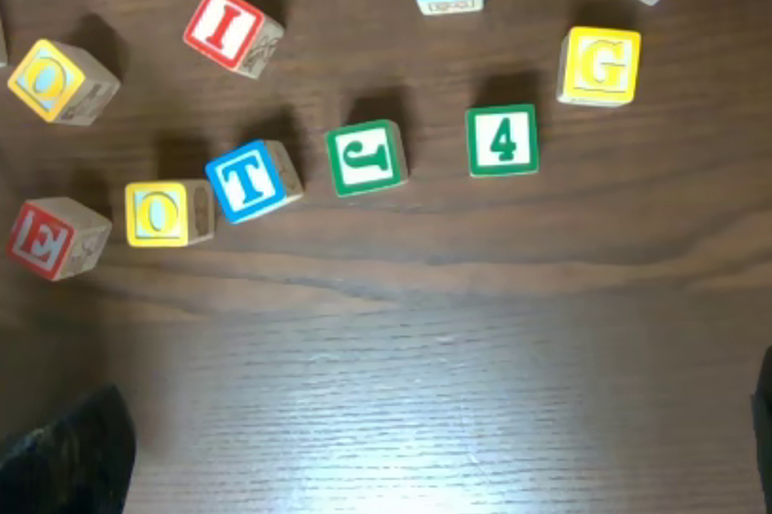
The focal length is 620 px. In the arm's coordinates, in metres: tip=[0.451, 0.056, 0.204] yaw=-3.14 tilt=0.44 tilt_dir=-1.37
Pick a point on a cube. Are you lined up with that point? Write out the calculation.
Cube: pixel (61, 82)
Going straight down, the gripper lands at: (465, 263)
Offset right in the image ~ -0.189 m
Offset up in the image ~ 0.086 m
Image right, in the arm's axes = (cos(yaw), sin(yaw)) = (cos(-3.14), sin(-3.14)) = (-1.000, -0.002)
Image up, in the arm's axes = (-sin(yaw), cos(yaw)) = (0.002, -1.000)
Move = offset right * image right + offset up * image up = -0.189 * (-1.000, -0.002) + 0.086 * (0.002, -1.000) = (0.189, -0.086) m
Goal = tip + move = (0.451, 0.056) + (0.189, -0.086) = (0.640, -0.030) m
Length of the move = sqrt(0.189**2 + (-0.086)**2) = 0.208 m
Lined up (within 0.02 m)? 0.208 >= 0.02, so no
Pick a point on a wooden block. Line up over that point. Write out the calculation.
Wooden block: pixel (61, 232)
Going straight down, the gripper lands at: (465, 263)
Offset right in the image ~ -0.191 m
Offset up in the image ~ 0.015 m
Image right, in the arm's axes = (cos(yaw), sin(yaw)) = (cos(-3.14), sin(-3.14)) = (-1.000, -0.002)
Image up, in the arm's axes = (-sin(yaw), cos(yaw)) = (0.002, -1.000)
Move = offset right * image right + offset up * image up = -0.191 * (-1.000, -0.002) + 0.015 * (0.002, -1.000) = (0.191, -0.015) m
Goal = tip + move = (0.451, 0.056) + (0.191, -0.015) = (0.642, 0.041) m
Length of the move = sqrt(0.191**2 + (-0.015)**2) = 0.192 m
Lined up to begin with (within 0.02 m)? 0.192 >= 0.02, so no
